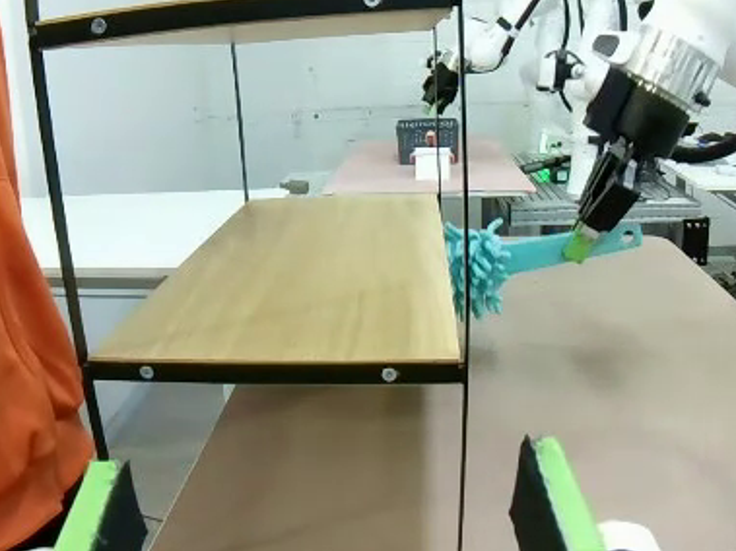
Q: In terms of distance to the camera, which is greater: the spot at (x=368, y=187) or the shelf @ (x=307, y=284)?
A: The spot at (x=368, y=187).
Q: depth from camera for the spot at (x=346, y=505)
A: Around 486 mm.
Q: Which sits in front relative to the camera, the spot at (x=678, y=53) or the spot at (x=92, y=123)?
A: The spot at (x=678, y=53).
Q: what depth is the spot at (x=247, y=332) at
A: Around 384 mm.
Q: I'd like the distance from the camera to the spot at (x=416, y=227).
A: Around 575 mm.
Q: camera to the spot at (x=608, y=84) distance pls
A: Around 576 mm.
Q: What's the distance between the shelf @ (x=307, y=284) and the spot at (x=92, y=123)?
A: Around 2054 mm.
